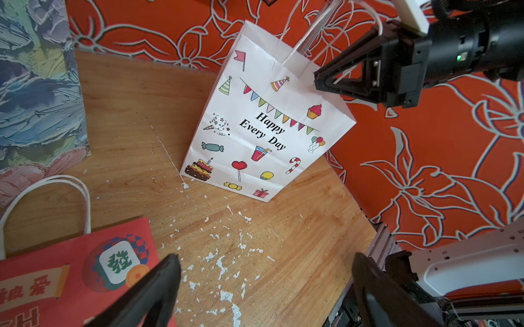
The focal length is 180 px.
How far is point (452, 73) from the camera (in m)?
0.191
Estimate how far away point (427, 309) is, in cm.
54.4
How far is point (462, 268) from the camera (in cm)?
33.1
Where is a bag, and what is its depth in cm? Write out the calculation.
Position in the image: (270, 124)
Edges: (210, 95), (334, 143)
Span in pixels = sqrt((334 - 210)^2 + (143 - 95)^2) = 133 px
Real span ≈ 21.3 cm
Depth = focal length * real span / span in pixels = 180 * 21.3 / 133 = 28.8 cm
